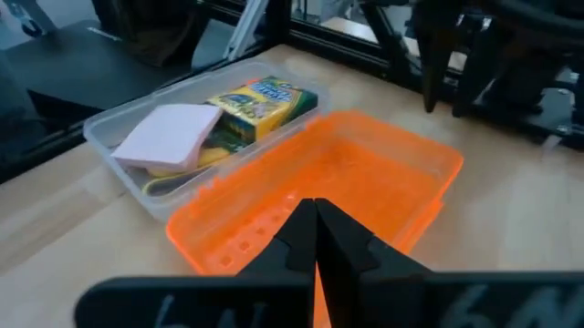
> What's the range from the camera to point [59, 283], in centimetres? Format: JSON
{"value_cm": 19.8}
> How much is the distance from point [62, 158] to the green-and-yellow crayon box @ [260, 98], in centimetres? Format: JSON
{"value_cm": 20.2}
> How far off is point [136, 121] from point [533, 158], in centimetres? Format: JSON
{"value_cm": 44.9}
> Tell me how far into the scene the green-and-yellow crayon box @ [260, 98] sits, measured from the camera. Use centimetres. Format: JSON
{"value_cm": 31.9}
